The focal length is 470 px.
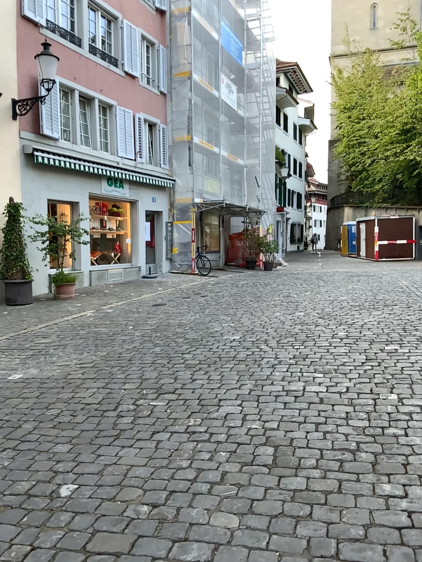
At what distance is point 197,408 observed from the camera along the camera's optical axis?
143 inches

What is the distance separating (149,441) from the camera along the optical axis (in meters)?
3.12

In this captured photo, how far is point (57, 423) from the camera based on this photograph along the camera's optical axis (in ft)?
11.7

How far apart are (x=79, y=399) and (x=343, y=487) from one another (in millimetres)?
2463

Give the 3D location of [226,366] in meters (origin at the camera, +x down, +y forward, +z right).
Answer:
(0.88, 4.70, 0.15)

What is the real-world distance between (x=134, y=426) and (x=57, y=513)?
3.43 feet

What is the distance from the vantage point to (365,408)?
340 centimetres

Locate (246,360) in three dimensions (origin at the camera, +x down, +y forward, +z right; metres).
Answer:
(0.84, 4.88, 0.36)

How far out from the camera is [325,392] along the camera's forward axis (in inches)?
148

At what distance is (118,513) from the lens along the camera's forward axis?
233 centimetres

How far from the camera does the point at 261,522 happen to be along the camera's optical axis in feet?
7.13

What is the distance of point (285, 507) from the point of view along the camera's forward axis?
7.47 feet

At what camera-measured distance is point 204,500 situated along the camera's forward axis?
7.83 ft

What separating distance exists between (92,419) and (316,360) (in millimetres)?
2273

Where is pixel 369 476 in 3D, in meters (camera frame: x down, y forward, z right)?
(1.05, 2.50, 0.84)

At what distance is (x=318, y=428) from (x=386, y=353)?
6.33 feet
